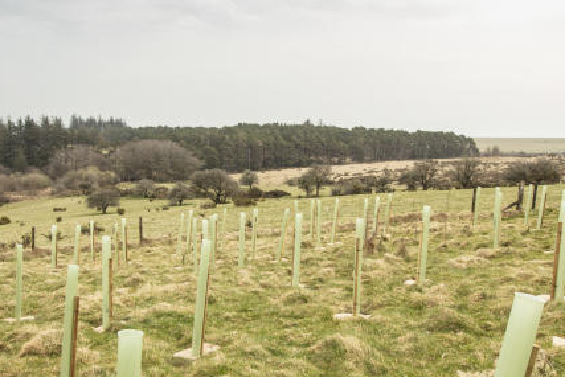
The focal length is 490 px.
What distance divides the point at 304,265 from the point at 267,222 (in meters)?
16.7

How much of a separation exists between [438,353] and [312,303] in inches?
151

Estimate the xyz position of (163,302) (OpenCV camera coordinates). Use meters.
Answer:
(-2.90, 2.85, 11.66)

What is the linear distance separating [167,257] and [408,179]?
4129 centimetres

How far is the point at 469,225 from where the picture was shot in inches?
815

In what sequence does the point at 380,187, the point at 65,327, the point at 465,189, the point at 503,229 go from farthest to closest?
the point at 380,187 > the point at 465,189 > the point at 503,229 > the point at 65,327

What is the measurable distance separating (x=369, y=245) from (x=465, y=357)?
975cm

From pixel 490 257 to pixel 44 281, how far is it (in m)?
14.2

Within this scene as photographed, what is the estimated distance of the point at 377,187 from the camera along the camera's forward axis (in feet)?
173

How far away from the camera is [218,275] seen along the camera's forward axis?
1454 cm

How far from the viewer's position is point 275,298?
11.5 meters

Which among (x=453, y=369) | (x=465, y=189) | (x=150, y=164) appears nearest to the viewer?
(x=453, y=369)

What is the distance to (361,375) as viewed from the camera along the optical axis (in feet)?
22.3

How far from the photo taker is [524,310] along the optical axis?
251 centimetres

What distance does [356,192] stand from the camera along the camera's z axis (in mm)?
51571

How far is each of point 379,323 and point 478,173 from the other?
1844 inches

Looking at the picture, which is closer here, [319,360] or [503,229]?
[319,360]

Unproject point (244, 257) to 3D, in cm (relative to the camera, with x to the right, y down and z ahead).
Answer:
(-133, 252, 1689)

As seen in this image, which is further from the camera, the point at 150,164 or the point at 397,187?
the point at 150,164

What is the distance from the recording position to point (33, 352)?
27.2 ft

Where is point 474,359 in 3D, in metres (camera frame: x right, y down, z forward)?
(2.80, 2.52, 6.87)

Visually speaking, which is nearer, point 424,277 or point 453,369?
point 453,369

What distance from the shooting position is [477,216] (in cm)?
2268
